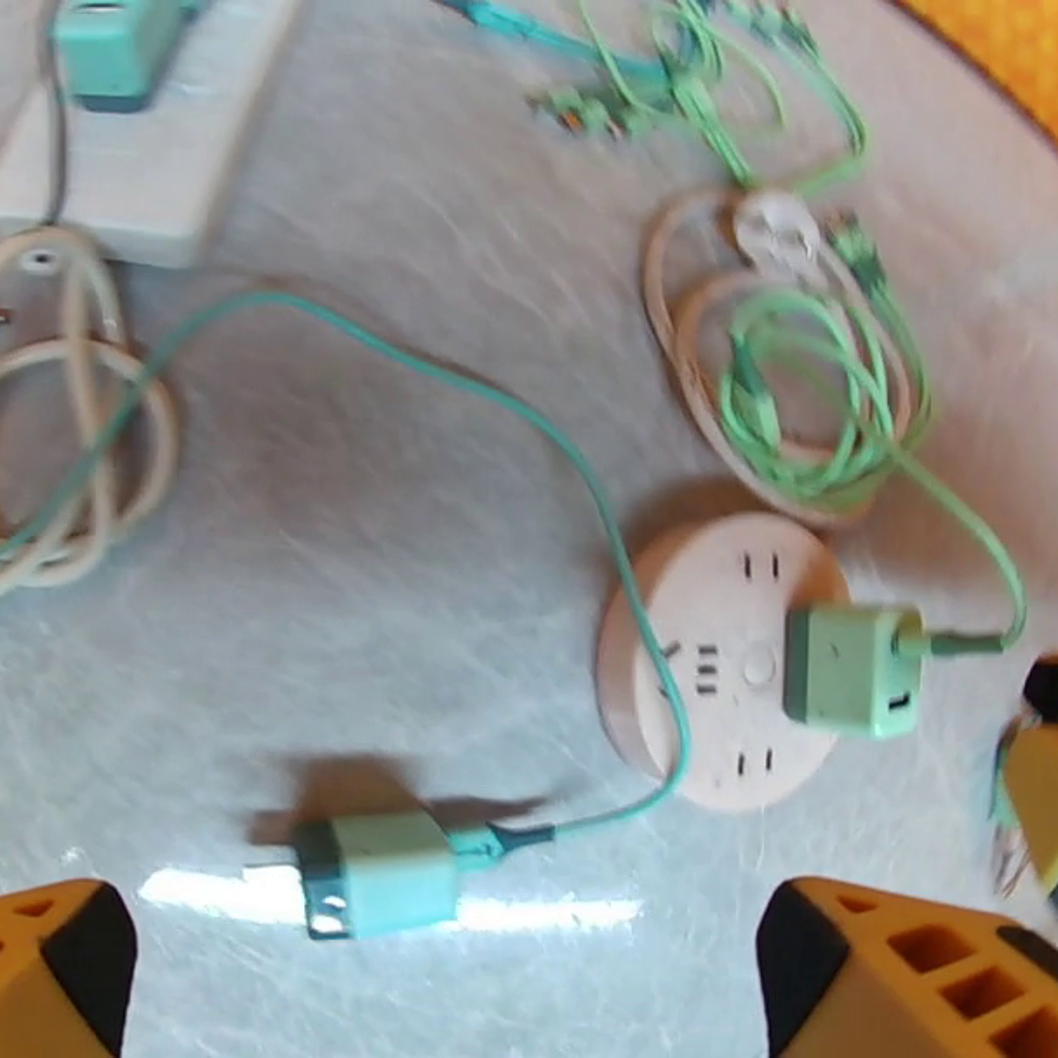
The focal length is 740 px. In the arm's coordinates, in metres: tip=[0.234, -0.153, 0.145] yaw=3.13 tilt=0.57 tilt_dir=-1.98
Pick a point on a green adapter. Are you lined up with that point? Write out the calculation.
Green adapter: at (853, 677)
Spot straight below the gripper: (333, 731)
Offset right in the image ≈ 0.151 m
Offset up in the image ≈ 0.016 m
Image right, in the arm's axes = (cos(yaw), sin(yaw)) = (cos(3.13), sin(3.13)) = (-1.000, 0.012)
Image up, in the arm's axes = (-sin(yaw), cos(yaw)) = (-0.012, -1.000)
Move = offset right · image right + offset up · image up = 0.151 · (-1.000, 0.012) + 0.016 · (-0.012, -1.000) = (-0.151, -0.014) m
Target = tip + move = (0.234, -0.153) + (-0.151, -0.014) = (0.083, -0.167) m
Length of the move = √((-0.151)² + (-0.014)²) = 0.152 m
Lined up (within 0.02 m)? 0.152 ≥ 0.02, so no
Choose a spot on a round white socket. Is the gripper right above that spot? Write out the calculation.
Round white socket: at (723, 582)
Spot straight below the gripper: (333, 731)
Offset right in the image ≈ 0.121 m
Offset up in the image ≈ 0.046 m
Image right, in the arm's axes = (cos(yaw), sin(yaw)) = (cos(3.13), sin(3.13)) = (-1.000, 0.012)
Image up, in the arm's axes = (-sin(yaw), cos(yaw)) = (-0.012, -1.000)
Move = offset right · image right + offset up · image up = 0.121 · (-1.000, 0.012) + 0.046 · (-0.012, -1.000) = (-0.122, -0.045) m
Target = tip + move = (0.234, -0.153) + (-0.122, -0.045) = (0.112, -0.198) m
Length of the move = √((-0.122)² + (-0.045)²) = 0.130 m
Lined up (within 0.02 m)? 0.130 ≥ 0.02, so no
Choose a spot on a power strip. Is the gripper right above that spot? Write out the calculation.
Power strip: at (152, 171)
Spot straight below the gripper: (333, 731)
Offset right in the image ≈ -0.064 m
Offset up in the image ≈ 0.168 m
Image right, in the arm's axes = (cos(yaw), sin(yaw)) = (cos(3.13), sin(3.13)) = (-1.000, 0.012)
Image up, in the arm's axes = (-sin(yaw), cos(yaw)) = (-0.012, -1.000)
Move = offset right · image right + offset up · image up = -0.064 · (-1.000, 0.012) + 0.168 · (-0.012, -1.000) = (0.062, -0.169) m
Target = tip + move = (0.234, -0.153) + (0.062, -0.169) = (0.296, -0.322) m
Length of the move = √(0.062² + (-0.169)²) = 0.180 m
Lined up (within 0.02 m)? 0.180 ≥ 0.02, so no
